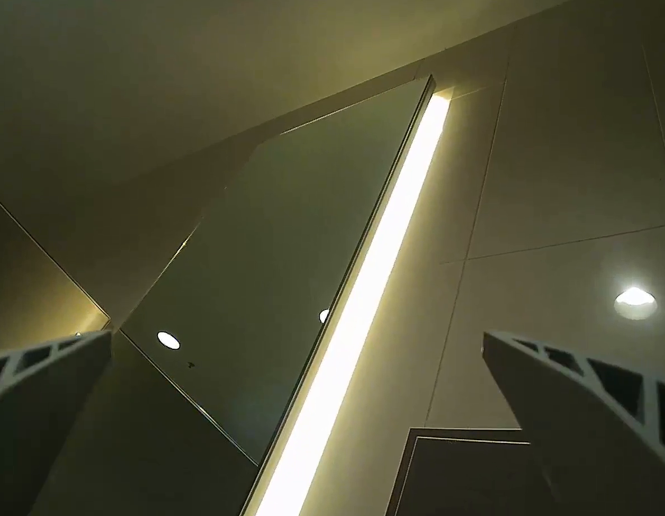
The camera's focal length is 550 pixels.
> Okay, pixel [503, 68] versus pixel [226, 309]: which one's closer to the camera?
Pixel [226, 309]
> Is it the case that pixel [632, 254] lies farther from the camera than pixel [503, 211]? Answer yes or no.
No
> What's the range from the camera to pixel [186, 143]? A rough figure will do. Don't use digits.
Two hundred twenty-six centimetres
> In this picture, how far from the camera is pixel [378, 307]? A rough figure will do. Don't use digits.
Eighty-nine centimetres
> Please determine how far apart pixel [503, 68] and pixel [378, 307] are. A rough figure will do. Don't use digits.
Seventy-five centimetres
